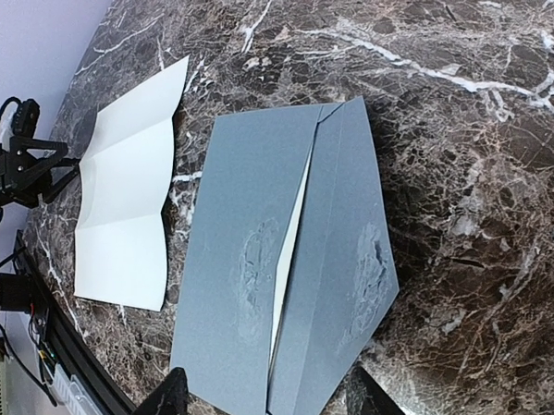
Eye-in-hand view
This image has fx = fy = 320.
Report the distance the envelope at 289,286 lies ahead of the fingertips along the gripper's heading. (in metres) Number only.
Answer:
0.092
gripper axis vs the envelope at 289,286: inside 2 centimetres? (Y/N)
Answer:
N
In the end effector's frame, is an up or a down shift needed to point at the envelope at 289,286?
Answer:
down
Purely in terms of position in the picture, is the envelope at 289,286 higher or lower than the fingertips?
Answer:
higher
